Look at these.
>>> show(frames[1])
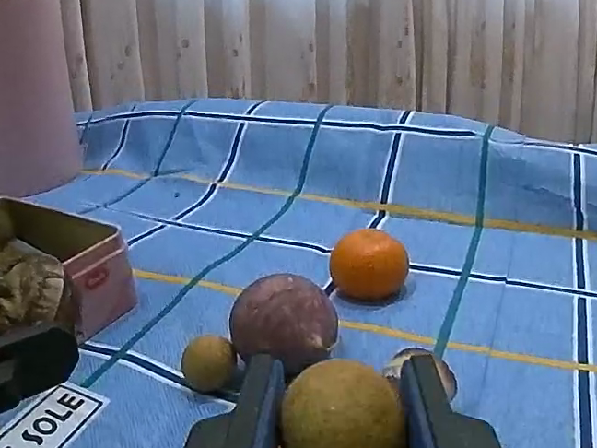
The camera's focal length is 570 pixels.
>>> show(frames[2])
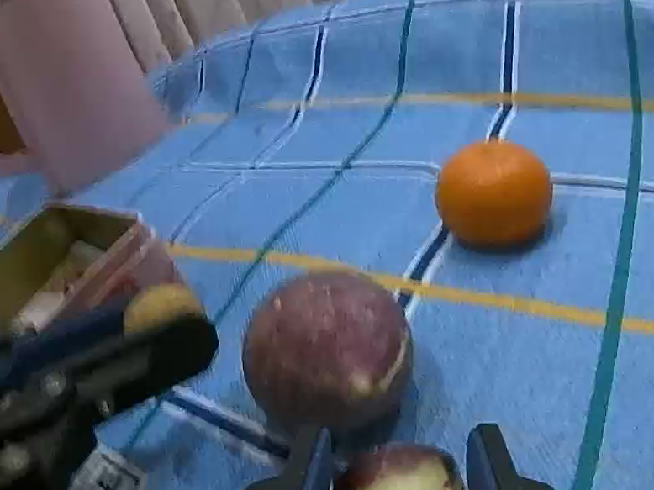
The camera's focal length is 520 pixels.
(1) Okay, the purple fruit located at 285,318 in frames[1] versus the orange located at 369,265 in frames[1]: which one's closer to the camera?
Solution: The purple fruit, by the look of it.
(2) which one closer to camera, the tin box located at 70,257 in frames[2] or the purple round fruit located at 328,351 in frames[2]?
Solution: The purple round fruit, by the look of it.
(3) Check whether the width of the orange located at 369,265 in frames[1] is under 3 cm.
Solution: nope
